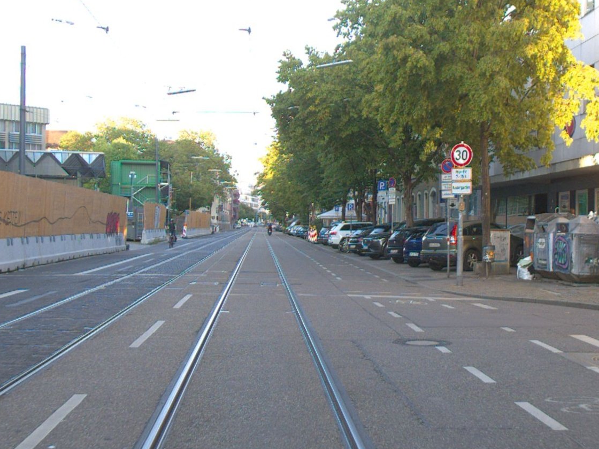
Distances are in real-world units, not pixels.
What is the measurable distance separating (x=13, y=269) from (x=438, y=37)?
14937mm

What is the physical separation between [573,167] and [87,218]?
76.7ft

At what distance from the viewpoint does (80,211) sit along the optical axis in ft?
129

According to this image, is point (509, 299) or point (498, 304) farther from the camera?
point (509, 299)

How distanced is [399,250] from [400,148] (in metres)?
8.12

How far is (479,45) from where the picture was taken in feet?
78.5

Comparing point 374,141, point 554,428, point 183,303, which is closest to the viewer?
point 554,428

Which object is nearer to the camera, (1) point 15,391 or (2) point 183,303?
(1) point 15,391

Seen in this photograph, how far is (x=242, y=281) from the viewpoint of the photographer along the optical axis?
2335 cm

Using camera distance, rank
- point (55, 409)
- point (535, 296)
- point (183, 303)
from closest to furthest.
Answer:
point (55, 409) → point (183, 303) → point (535, 296)

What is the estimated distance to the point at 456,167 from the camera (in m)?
26.0

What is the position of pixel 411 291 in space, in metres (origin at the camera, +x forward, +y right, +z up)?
(20.87, 2.72, -1.56)

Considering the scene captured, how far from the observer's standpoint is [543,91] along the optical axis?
23.3 m

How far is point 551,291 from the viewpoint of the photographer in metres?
19.2

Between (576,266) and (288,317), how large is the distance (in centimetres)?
953

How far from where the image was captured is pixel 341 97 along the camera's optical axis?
34987 mm

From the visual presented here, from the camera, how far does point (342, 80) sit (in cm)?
3566

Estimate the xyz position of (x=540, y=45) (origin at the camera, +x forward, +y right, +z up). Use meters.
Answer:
(21.70, 6.13, 4.34)

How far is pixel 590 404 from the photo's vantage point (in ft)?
24.2

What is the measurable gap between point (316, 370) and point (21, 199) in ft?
73.6

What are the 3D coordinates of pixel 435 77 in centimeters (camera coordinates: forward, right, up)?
(2305, 365, 376)

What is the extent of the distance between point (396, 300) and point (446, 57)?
858 centimetres

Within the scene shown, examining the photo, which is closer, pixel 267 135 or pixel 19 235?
pixel 19 235
